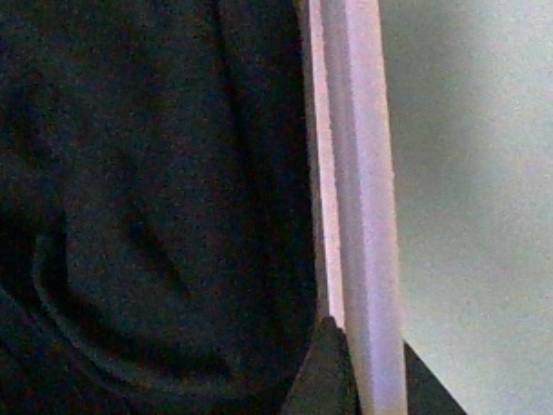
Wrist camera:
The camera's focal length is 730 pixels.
- Let me know the depth of the spot at column 435, row 62. A rough figure will do. Reply in plain English.
- I'd say 29 centimetres.
- quick q: the spot at column 508, row 406 farther from cam than the spot at column 113, row 292? (yes/no)
- yes
- Find the distance between the spot at column 86, row 344 and the camera. A rough figure will do. Reply in plain English.
- It's roughly 21 centimetres from the lens.
- From the camera, how far is the spot at column 537, row 131? A rough figure will do. Reply in plain English.
- It's 29 centimetres away.
- I need the actual distance from the spot at column 537, row 131 to the spot at column 508, row 406, not the on-screen one. A rough figure will do. Reply in plain English.
- 11 centimetres or so.
- the depth at the spot at column 522, row 50? A rough figure will do. Reply in plain English.
- The camera is 29 centimetres from the spot at column 522, row 50.
- Tell me the distance from the viewpoint to the spot at column 539, row 93. A rough figure will do. Reply in plain English.
- It's 29 centimetres away.
- Please compute the straight-line distance between the spot at column 539, row 93 and the spot at column 435, row 62. A rough figure will do. Reply in plain English.
- roughly 4 centimetres
